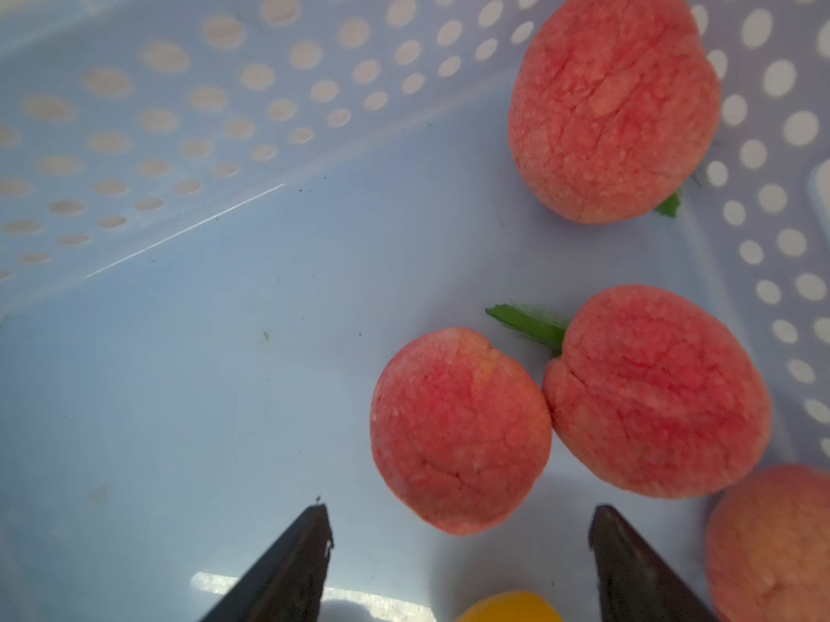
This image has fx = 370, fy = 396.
(1) Gripper-frame vertical error to the basket at column 110, row 116? Use a full sentence.
Solution: In the tool frame, the up-or-down offset from the tool line to the basket at column 110, row 116 is 0.089 m up.
(2) Tell me the sideways distance I'd have to cover to line up with the basket at column 110, row 116. Use a full sentence.
Solution: Seen from the wrist camera, the basket at column 110, row 116 is offset from the fingertips by 0.086 m to the left.
(3) If the hand keeps moving straight where it points, how far until the fingertips are level with the basket at column 110, row 116? Use a full sentence.
Solution: Only counting the approach direction, the basket at column 110, row 116 is forward of the fingertip plane by 0.039 m.
